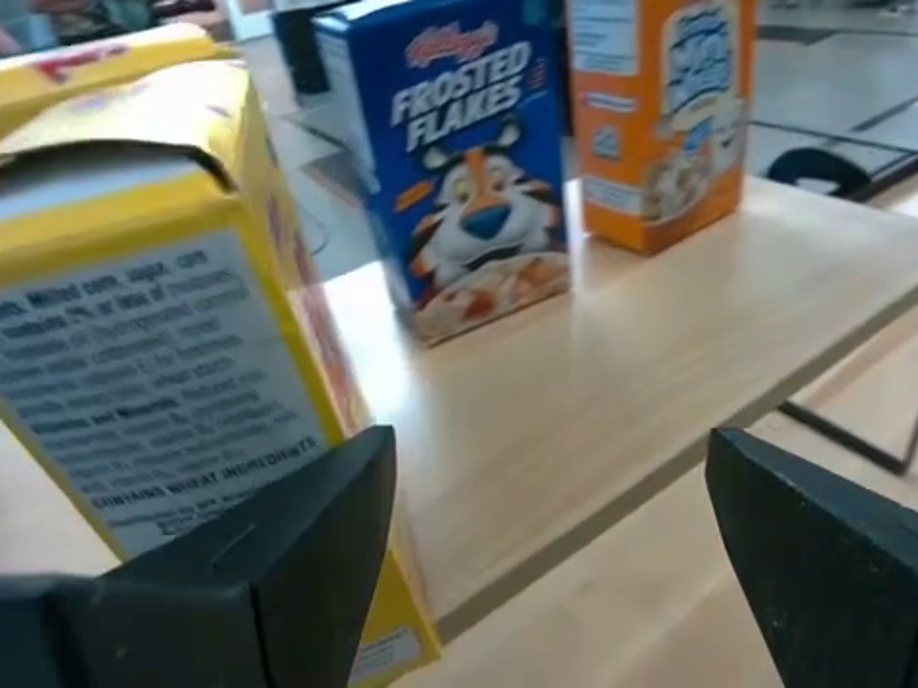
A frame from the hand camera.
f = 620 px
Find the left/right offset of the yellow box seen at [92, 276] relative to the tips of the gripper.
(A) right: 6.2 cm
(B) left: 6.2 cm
B
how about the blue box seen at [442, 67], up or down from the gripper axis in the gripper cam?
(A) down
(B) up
B
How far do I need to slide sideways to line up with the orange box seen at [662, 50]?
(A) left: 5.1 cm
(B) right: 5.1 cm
B
